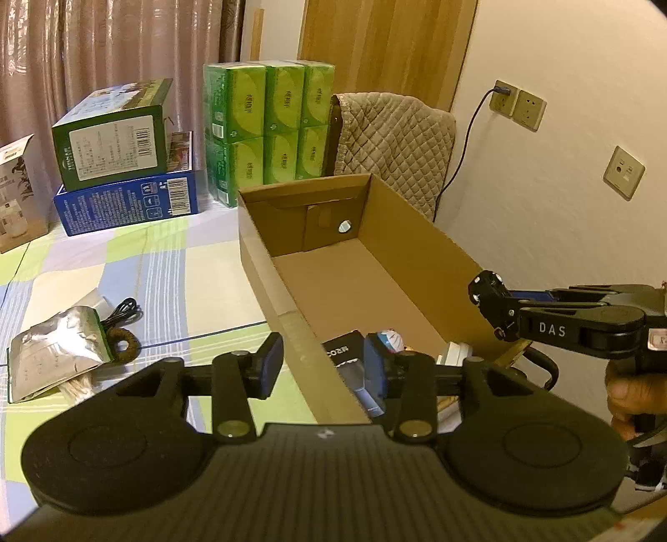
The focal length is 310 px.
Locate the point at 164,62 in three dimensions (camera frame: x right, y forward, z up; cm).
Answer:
(-71.5, 103.4, 90.0)

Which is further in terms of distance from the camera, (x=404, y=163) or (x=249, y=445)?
(x=404, y=163)

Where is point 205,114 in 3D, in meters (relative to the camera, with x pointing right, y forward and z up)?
(-0.215, 0.484, 0.269)

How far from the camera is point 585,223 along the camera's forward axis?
53.3cm

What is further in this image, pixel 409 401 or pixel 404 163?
pixel 404 163

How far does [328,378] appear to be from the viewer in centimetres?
22.8

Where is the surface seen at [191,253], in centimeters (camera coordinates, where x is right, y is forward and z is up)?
(-21.5, 46.8, 1.8)

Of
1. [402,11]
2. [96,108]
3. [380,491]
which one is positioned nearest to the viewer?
[380,491]

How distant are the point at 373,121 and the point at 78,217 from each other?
0.69 meters

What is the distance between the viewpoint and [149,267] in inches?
16.92

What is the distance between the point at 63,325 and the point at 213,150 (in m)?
0.39

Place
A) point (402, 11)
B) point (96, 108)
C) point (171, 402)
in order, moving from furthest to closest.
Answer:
point (402, 11) > point (96, 108) > point (171, 402)

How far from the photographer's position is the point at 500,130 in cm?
69.3

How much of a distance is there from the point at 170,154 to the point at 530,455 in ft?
2.09

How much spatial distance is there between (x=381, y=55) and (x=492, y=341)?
0.69 meters

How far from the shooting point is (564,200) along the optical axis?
573mm

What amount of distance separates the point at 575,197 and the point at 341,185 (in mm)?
572

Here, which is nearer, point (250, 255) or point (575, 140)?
point (250, 255)

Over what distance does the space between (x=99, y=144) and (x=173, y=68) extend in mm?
1018

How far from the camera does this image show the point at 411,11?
568mm

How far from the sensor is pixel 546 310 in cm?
16.5

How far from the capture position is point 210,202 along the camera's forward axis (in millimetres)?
574

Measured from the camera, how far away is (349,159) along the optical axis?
29.23 inches
